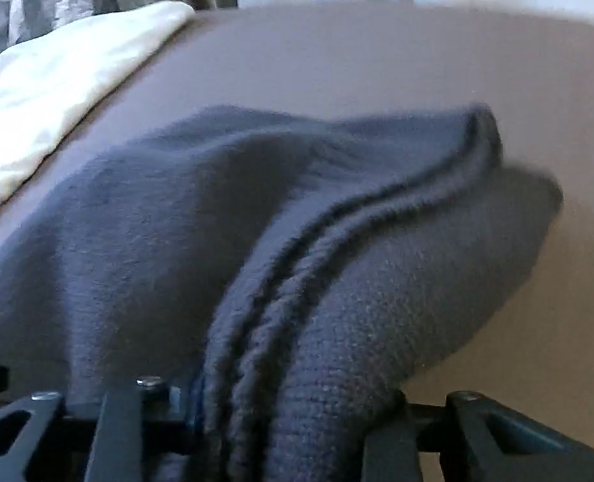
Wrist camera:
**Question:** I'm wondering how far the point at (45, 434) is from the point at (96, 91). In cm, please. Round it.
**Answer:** Best guess: 50 centimetres.

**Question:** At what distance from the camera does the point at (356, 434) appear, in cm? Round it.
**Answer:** I'd say 8 centimetres.

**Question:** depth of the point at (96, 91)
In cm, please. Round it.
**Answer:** Estimated at 48 centimetres.

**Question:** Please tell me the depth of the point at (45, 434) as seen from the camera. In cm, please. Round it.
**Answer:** 7 centimetres from the camera.

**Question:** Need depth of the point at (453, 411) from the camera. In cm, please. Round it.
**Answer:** Approximately 8 centimetres.

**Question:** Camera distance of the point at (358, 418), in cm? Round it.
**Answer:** Approximately 8 centimetres.

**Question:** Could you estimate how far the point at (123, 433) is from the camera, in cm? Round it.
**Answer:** It's 7 centimetres away.

